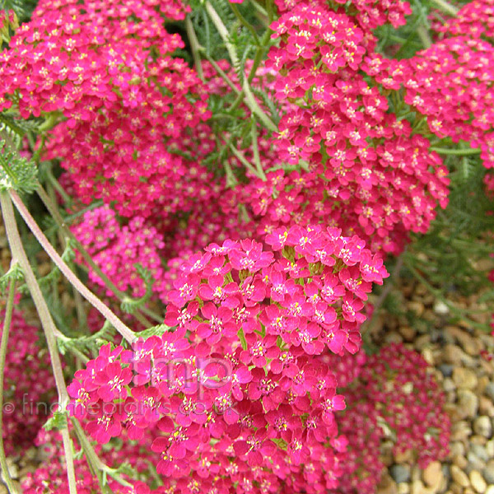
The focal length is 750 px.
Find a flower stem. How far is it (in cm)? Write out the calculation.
Location: (70, 272)
Edge pixels: (11, 190), (131, 342)
Apparent size = sqrt((131 - 11)**2 + (342 - 190)**2) = 194 px
Actual size ~ 4.8 cm
Depth = focal length * actual size / apparent size = 750 * 4.8 / 194 = 18.6 cm
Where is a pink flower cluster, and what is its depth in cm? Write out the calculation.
Location: (241, 365)
Edge pixels: (152, 449), (365, 249)
Apparent size = sqrt((365 - 152)**2 + (449 - 249)**2) = 292 px
Actual size ~ 6.1 cm
Depth = focal length * actual size / apparent size = 750 * 6.1 / 292 = 15.7 cm
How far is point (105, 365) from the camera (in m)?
0.156
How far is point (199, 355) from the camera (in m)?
0.153
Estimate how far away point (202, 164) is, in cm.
25.2
